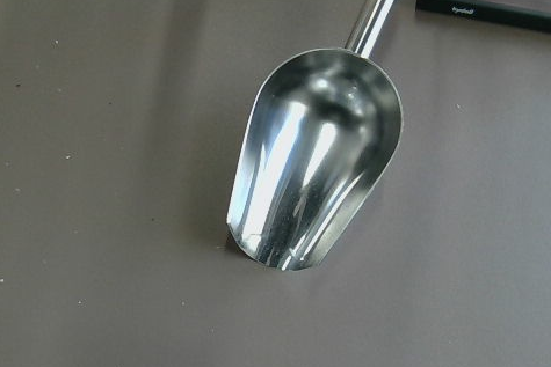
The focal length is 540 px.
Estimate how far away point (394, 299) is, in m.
0.361
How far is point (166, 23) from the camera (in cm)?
40.2
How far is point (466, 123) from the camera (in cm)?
38.7
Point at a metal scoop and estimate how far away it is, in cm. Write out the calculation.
Position in the image: (325, 126)
Edges: (273, 71), (399, 134)
Apparent span = √((399 - 273)² + (134 - 71)²) = 141 px
Actual span ≈ 9.1 cm
Distance = focal length · actual span / apparent span = 540 · 9.1 / 141 = 34.9 cm
